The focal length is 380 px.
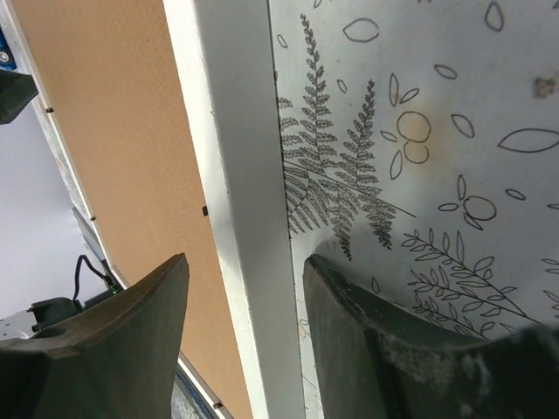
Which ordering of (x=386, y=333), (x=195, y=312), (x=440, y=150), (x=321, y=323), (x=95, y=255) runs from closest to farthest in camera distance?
(x=386, y=333) → (x=440, y=150) → (x=321, y=323) → (x=195, y=312) → (x=95, y=255)

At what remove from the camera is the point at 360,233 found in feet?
0.41

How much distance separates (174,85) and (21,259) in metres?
0.84

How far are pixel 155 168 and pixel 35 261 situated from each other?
2.588 ft

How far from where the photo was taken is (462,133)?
86 millimetres

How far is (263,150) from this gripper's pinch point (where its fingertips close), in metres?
0.04

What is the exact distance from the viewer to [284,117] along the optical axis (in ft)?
0.43

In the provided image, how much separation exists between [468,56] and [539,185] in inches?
1.16

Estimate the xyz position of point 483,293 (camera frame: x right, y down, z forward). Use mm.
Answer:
(51, 21, 99)

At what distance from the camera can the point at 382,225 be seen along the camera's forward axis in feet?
0.38

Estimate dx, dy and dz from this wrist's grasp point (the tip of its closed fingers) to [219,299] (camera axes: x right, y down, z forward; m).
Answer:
(-0.019, 0.029, 0.055)

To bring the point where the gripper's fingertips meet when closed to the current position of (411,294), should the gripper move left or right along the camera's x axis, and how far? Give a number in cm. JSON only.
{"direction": "right", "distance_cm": 5.4}

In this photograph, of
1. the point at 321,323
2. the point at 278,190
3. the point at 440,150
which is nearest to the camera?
the point at 440,150

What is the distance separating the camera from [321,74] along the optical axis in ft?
0.36

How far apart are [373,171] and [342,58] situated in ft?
0.10

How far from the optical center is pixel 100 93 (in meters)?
0.23

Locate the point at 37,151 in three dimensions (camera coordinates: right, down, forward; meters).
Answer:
(-0.489, -0.118, 0.722)

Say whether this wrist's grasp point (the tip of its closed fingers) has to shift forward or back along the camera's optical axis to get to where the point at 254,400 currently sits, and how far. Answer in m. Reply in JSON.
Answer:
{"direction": "forward", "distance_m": 0.047}

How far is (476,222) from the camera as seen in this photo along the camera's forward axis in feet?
0.30

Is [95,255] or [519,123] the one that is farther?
[95,255]

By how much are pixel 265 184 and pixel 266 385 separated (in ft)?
0.34

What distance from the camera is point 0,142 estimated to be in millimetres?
672

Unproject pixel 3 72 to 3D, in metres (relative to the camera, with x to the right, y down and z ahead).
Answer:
(-0.292, -0.146, 0.374)

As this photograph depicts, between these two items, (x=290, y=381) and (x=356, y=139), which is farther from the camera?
(x=290, y=381)

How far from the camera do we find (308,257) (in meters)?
0.14

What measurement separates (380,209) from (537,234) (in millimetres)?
40
